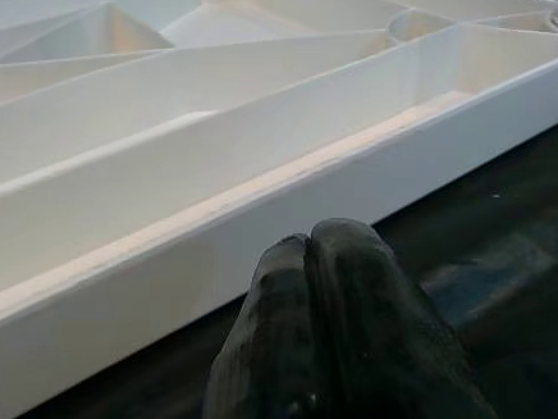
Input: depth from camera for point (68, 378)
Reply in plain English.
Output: The distance between the lens and point (68, 378) is 14.1 cm.
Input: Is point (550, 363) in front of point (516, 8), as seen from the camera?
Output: Yes.
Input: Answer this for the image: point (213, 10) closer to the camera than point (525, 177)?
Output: No.
